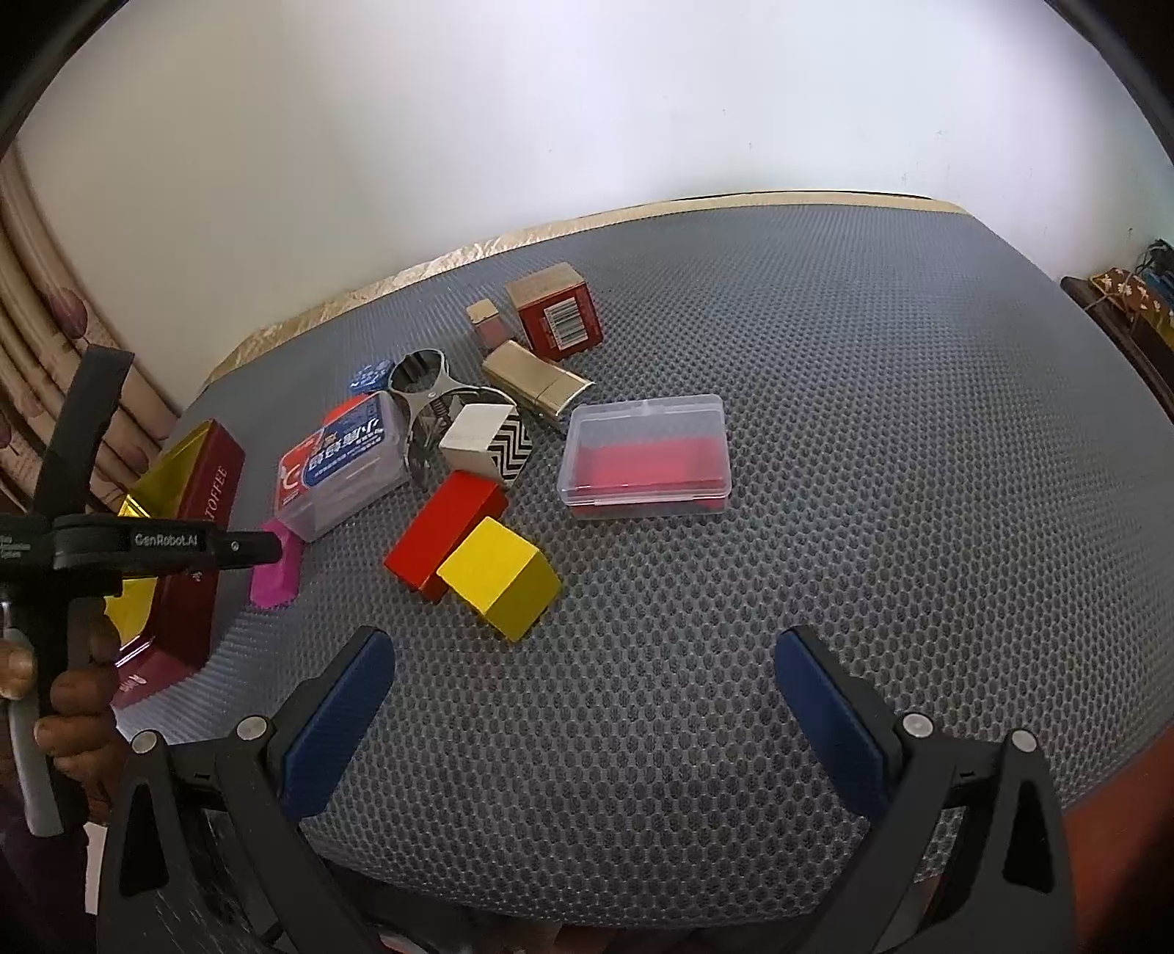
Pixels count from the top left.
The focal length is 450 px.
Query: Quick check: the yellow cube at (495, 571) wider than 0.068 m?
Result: no
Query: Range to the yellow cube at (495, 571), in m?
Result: 0.154
